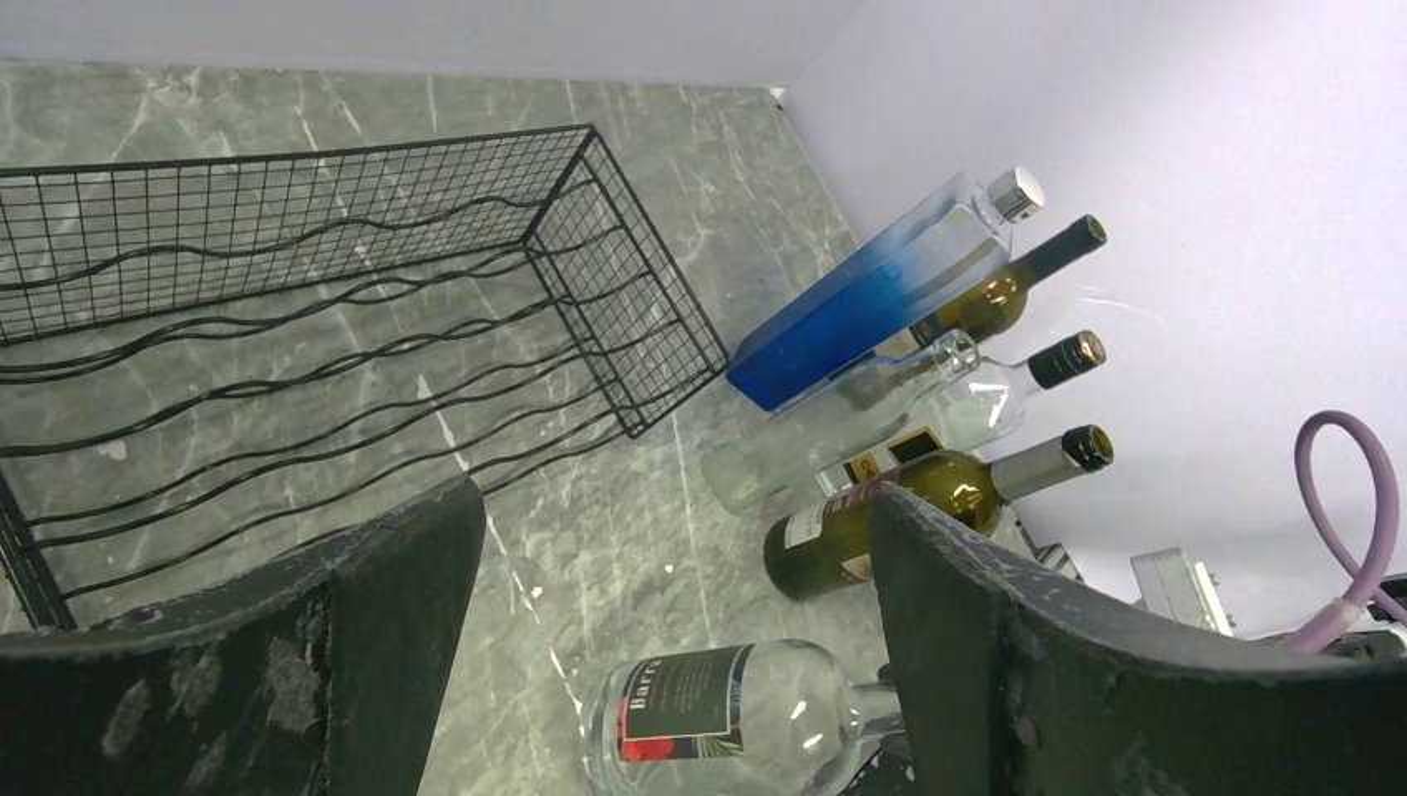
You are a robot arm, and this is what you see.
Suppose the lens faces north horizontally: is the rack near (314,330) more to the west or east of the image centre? West
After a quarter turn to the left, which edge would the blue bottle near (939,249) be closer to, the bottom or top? Top
